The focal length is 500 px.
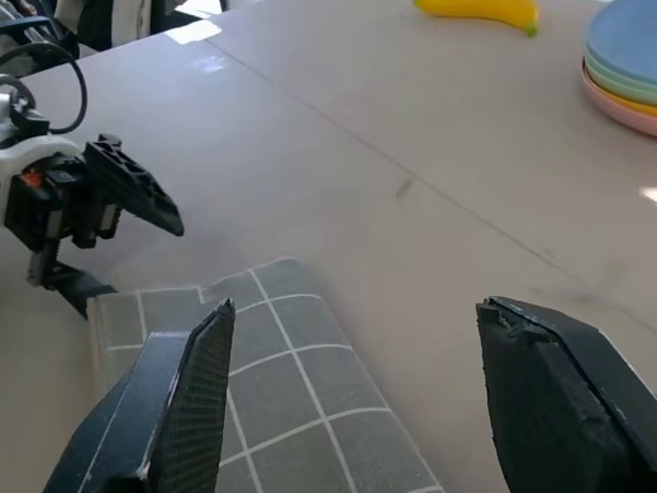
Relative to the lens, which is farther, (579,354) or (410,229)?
(410,229)

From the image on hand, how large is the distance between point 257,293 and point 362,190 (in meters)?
0.135

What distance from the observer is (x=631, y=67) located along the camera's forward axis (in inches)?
15.52

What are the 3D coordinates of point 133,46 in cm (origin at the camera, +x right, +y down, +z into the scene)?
(-26.9, -27.7, 68.3)

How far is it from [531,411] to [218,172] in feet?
1.234

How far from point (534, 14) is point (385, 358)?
0.484 meters

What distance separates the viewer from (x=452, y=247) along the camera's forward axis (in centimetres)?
32.9

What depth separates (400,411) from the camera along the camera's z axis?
24.5 cm

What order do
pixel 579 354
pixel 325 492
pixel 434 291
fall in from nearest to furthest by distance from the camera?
pixel 579 354 < pixel 325 492 < pixel 434 291

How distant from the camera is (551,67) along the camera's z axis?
1.665 ft

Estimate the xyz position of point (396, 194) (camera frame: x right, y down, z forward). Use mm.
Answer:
(51, -39, 379)

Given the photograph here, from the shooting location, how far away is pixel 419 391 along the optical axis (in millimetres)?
251

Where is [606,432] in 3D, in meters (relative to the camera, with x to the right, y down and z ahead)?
(0.034, 0.023, 0.061)

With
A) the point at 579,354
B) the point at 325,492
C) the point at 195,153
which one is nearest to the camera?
the point at 579,354

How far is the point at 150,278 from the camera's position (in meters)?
0.326

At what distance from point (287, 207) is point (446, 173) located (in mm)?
125

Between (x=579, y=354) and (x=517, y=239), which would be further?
(x=517, y=239)

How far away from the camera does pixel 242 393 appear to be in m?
0.246

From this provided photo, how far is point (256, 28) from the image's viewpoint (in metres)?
0.690

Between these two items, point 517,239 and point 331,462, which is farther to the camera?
point 517,239

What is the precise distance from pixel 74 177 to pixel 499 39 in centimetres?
48.9

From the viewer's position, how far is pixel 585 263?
0.307 m

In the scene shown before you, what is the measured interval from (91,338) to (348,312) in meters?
0.150
